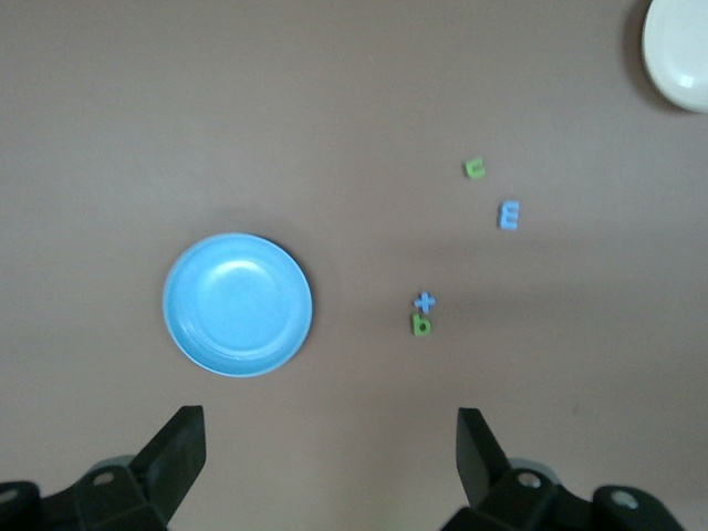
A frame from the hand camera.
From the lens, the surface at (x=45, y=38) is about 54.5 cm away.
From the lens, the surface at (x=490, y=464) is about 11.5 cm away.
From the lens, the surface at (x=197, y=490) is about 64.2 cm away.
